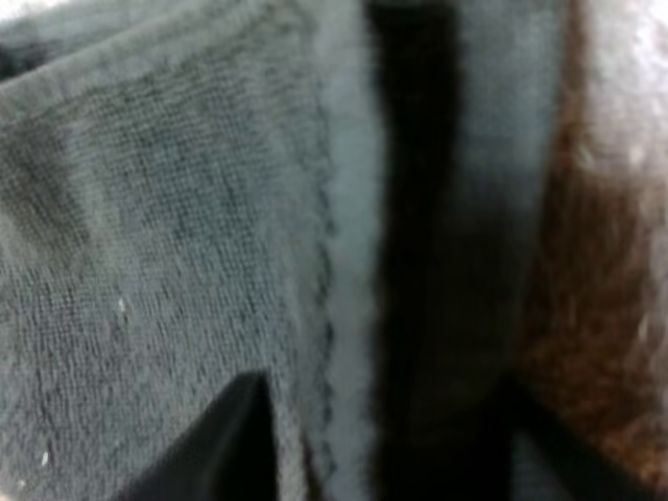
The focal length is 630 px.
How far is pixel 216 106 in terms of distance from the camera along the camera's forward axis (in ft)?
0.434

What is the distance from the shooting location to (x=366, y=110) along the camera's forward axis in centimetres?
11.6

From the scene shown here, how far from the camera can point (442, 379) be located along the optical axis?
0.119m

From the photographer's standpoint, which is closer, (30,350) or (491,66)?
(491,66)

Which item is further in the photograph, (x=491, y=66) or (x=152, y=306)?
(x=152, y=306)

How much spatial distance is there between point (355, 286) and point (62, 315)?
7.9cm

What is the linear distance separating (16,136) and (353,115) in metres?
0.083

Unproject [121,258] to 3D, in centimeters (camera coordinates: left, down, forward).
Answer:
(5.1, 0.0, 14.9)

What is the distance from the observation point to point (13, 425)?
6.35 inches

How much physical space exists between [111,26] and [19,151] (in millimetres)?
36

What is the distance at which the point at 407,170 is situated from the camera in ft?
0.379

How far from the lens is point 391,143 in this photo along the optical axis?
0.116 m

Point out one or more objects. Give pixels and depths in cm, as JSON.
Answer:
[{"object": "towel", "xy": [157, 240], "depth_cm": 14.5}]

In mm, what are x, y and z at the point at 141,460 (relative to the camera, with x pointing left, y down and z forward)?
(48, 48, 154)

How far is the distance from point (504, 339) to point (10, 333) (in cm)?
11.9

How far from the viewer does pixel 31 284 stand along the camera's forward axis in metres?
0.156

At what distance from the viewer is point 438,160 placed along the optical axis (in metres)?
0.113
